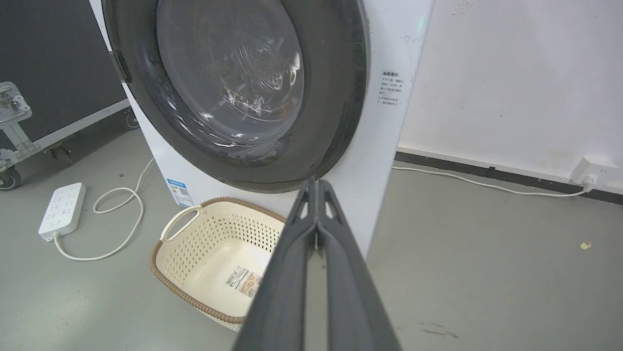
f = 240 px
Query: I need to know: is pixel (x=366, y=175) over 70 centimeters from the camera? Return JSON.
Result: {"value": false}
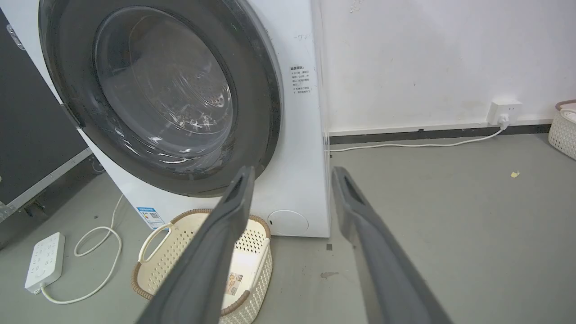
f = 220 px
Query: I need to know: is pixel (x=263, y=225) over 120 centimeters from the camera? Return JSON.
Result: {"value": false}
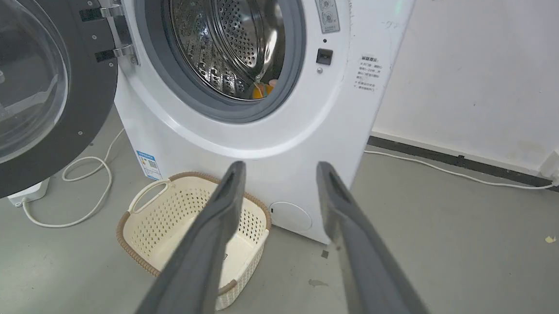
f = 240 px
Query: I need to know: is pixel (x=350, y=176) over 20 centimeters from the camera? Return JSON.
Result: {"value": true}
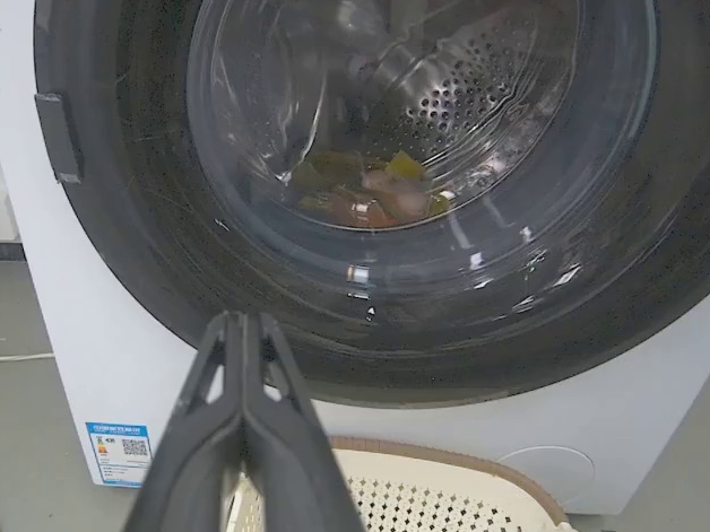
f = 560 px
Query: I need to know: is pixel (x=534, y=150) over 20 centimeters from the camera? Return JSON.
Result: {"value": true}
